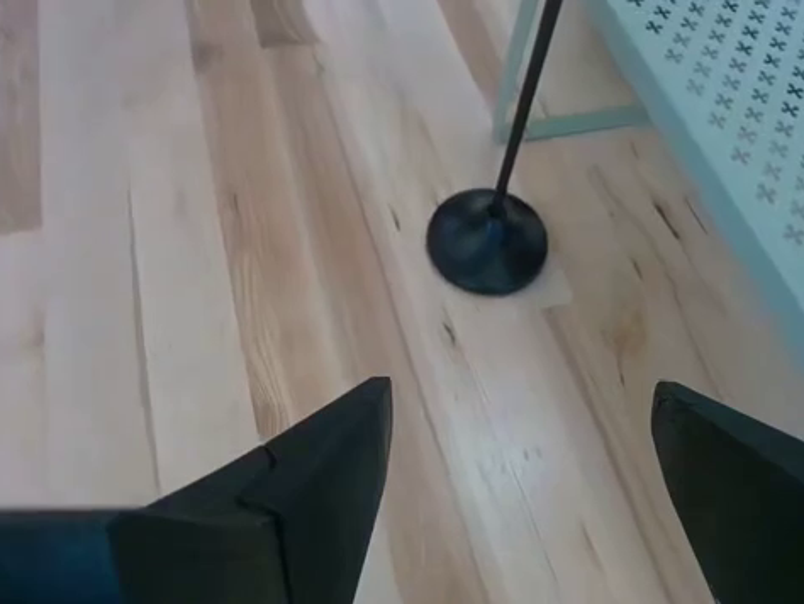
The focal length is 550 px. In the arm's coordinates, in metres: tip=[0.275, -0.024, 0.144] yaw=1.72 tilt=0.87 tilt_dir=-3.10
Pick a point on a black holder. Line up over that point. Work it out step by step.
Black holder: at (484, 231)
Spot straight below the gripper: (453, 517)
Error right in the image ~ 0.012 m
Error up in the image ~ 0.140 m
Image right, in the arm's axes = (cos(yaw), sin(yaw)) = (cos(1.72), sin(1.72)) = (-0.149, 0.989)
Image up, in the arm's axes = (-sin(yaw), cos(yaw)) = (-0.989, -0.149)
Move = error right * image right + error up * image up = 0.012 * (-0.149, 0.989) + 0.140 * (-0.989, -0.149) = (-0.140, -0.009) m
New position = tip + move = (0.275, -0.024) + (-0.140, -0.009) = (0.135, -0.033) m
Length of the move = sqrt((-0.140)**2 + (-0.009)**2) = 0.140 m
Lined up before moving (within 0.02 m)? 0.140 >= 0.02, so no
